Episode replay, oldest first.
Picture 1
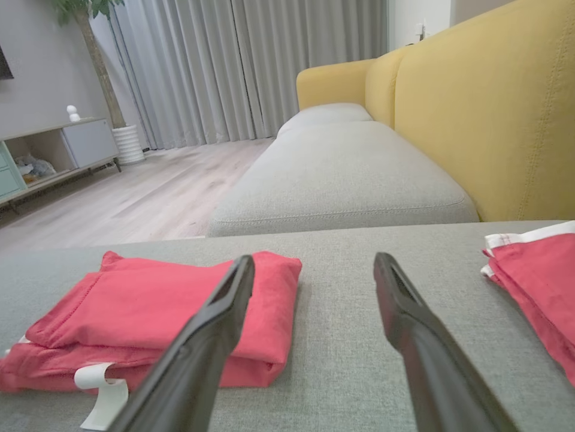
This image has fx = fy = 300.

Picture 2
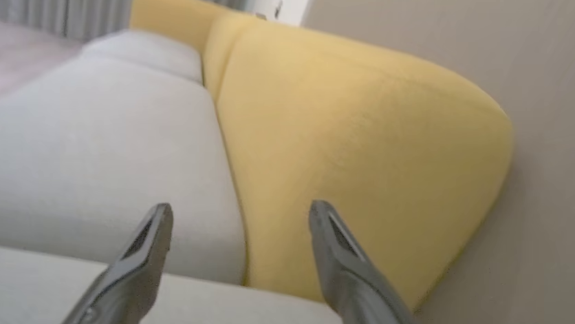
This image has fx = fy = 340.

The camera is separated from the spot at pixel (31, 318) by 25 cm.
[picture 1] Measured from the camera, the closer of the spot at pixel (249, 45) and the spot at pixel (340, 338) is the spot at pixel (340, 338).
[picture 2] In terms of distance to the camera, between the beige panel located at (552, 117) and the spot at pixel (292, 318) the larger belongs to the beige panel located at (552, 117).
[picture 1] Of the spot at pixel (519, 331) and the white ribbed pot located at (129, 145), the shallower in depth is the spot at pixel (519, 331).
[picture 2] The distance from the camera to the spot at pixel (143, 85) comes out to 105 cm.
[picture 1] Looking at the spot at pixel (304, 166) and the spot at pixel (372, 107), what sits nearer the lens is the spot at pixel (304, 166).
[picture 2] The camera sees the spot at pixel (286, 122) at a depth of 62 cm.
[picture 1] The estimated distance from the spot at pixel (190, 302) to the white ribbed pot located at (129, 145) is 338 cm.
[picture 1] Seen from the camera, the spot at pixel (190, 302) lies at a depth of 23 cm.
